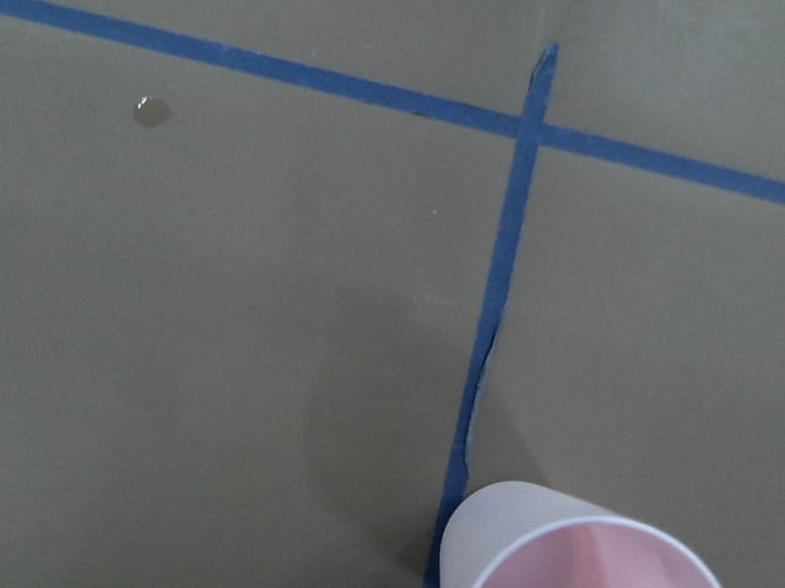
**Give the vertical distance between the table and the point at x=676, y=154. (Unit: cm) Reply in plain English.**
It's 0.0 centimeters up.

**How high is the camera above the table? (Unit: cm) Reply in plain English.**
It's 24.0 centimeters up.

